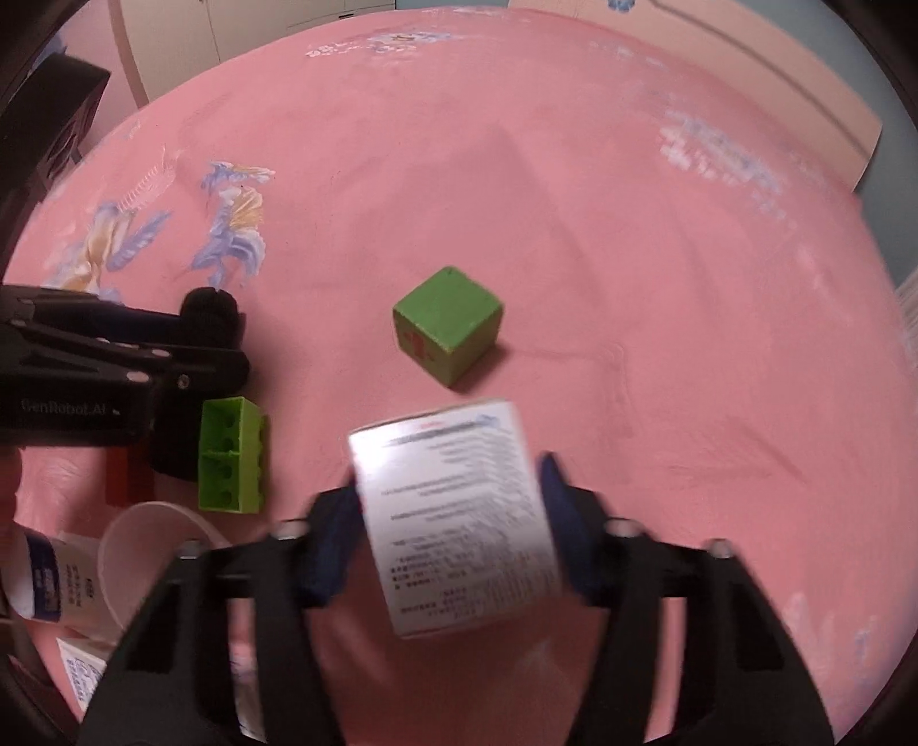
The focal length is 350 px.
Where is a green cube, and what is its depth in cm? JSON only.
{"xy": [448, 325], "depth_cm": 12.2}
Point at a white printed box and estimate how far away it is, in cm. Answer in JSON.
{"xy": [454, 517], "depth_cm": 8.0}
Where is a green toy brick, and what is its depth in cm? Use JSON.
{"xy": [233, 454], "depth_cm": 10.9}
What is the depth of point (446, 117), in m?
0.239
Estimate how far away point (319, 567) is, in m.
0.067
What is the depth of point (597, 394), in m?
0.140
